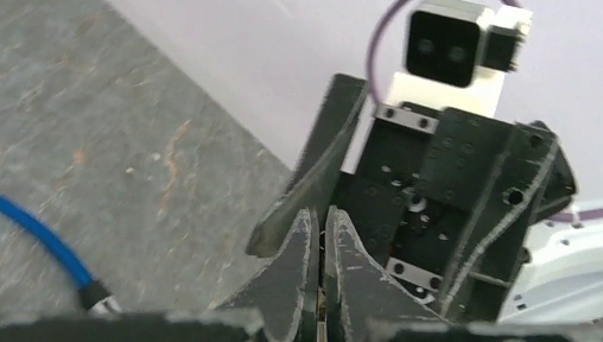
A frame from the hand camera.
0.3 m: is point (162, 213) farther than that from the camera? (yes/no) Yes
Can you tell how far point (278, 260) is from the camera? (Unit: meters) 0.104
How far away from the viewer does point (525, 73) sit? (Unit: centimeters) 68.2
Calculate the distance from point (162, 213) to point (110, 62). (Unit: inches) 9.5
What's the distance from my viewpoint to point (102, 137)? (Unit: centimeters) 59.9
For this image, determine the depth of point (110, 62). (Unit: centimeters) 69.2
